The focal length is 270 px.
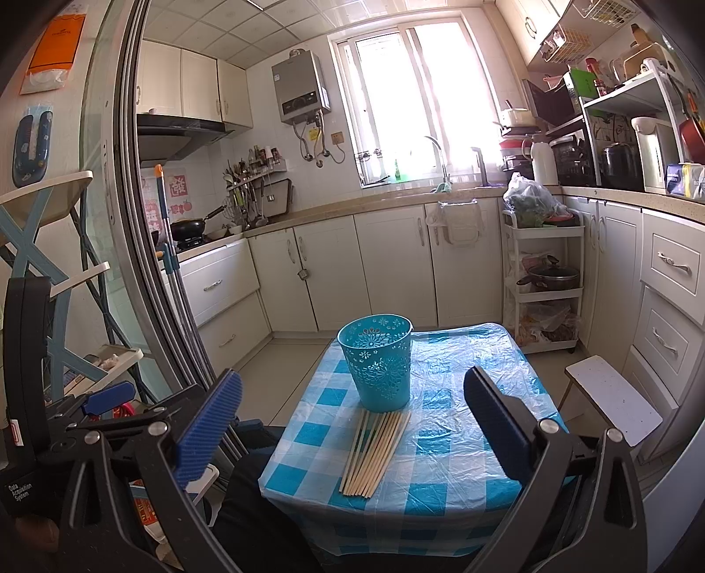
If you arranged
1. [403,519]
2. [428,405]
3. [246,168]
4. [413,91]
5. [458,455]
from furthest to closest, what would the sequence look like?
[246,168], [413,91], [428,405], [458,455], [403,519]

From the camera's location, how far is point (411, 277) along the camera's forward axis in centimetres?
140.1

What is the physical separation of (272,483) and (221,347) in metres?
1.20

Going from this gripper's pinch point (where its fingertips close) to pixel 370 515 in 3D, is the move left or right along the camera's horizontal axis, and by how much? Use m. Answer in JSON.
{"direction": "right", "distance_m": 0.024}

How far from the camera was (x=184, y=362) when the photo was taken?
1.638 feet

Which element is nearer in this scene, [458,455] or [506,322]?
[458,455]

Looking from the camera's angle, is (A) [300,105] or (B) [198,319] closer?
(B) [198,319]

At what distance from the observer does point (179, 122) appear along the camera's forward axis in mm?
1083

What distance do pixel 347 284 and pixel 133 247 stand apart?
1201 millimetres

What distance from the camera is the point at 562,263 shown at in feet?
3.34

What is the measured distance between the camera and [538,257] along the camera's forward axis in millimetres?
1062

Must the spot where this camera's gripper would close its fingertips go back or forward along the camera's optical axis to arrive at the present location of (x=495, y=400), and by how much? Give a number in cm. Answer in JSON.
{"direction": "back", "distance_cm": 4.4}

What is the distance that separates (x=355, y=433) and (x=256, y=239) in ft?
4.69

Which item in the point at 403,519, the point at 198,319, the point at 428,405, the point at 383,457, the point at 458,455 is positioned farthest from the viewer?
the point at 198,319

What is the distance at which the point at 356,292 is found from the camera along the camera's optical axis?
1.54 m

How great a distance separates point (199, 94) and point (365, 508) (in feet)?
7.23

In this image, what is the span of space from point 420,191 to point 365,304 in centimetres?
85.0

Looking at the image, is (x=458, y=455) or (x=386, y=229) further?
(x=386, y=229)

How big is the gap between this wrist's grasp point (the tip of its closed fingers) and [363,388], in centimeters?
37.4

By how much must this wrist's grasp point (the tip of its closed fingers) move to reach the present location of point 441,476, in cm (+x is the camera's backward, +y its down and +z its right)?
(-18.6, 22.9, 12.9)

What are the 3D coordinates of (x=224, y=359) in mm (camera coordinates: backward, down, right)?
(-1397, 368, -733)

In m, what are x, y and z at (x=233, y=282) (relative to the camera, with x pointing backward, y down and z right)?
(-1.475, -0.073, -0.697)

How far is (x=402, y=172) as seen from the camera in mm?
1756

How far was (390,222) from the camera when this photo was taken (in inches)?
52.41

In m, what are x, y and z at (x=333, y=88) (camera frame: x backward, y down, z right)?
(-1.576, -1.535, -0.139)

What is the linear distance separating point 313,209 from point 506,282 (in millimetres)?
1413

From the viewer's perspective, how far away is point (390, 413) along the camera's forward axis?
478 mm
